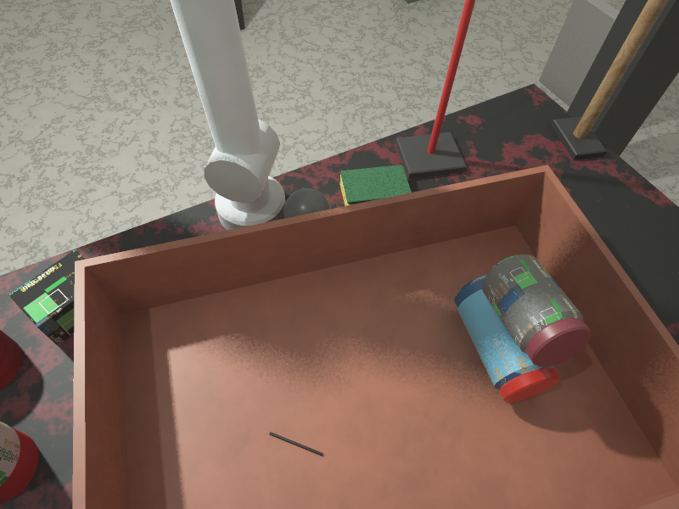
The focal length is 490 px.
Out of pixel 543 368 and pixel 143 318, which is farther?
pixel 143 318

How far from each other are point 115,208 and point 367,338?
158.7 cm

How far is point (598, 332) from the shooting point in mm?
611

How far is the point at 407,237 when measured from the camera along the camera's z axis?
0.682 metres

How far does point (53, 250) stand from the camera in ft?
5.834

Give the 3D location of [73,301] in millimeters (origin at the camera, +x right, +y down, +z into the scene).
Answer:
(-322, 57, 588)

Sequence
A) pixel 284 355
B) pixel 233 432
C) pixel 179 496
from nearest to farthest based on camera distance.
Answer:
pixel 179 496
pixel 233 432
pixel 284 355

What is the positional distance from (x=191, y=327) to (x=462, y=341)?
35.1 centimetres

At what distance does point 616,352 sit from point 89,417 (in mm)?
587

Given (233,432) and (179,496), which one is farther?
(233,432)

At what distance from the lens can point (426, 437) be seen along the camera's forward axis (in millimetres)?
562

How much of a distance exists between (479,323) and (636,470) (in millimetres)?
236

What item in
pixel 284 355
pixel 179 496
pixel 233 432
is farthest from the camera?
pixel 284 355

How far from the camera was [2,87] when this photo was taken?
227.3 centimetres

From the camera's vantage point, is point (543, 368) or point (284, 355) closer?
point (543, 368)

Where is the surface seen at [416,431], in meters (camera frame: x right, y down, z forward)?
(0.089, 0.206, 0.566)

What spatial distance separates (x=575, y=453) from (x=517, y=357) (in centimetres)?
13.4

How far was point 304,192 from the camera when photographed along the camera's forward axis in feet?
2.232

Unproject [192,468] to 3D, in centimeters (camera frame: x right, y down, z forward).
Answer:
(-16.2, 23.6, 53.5)

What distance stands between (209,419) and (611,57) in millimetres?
1621

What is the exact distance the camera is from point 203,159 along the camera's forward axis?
81.20 inches

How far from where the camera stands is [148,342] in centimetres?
61.6

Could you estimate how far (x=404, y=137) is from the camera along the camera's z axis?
2.708 ft
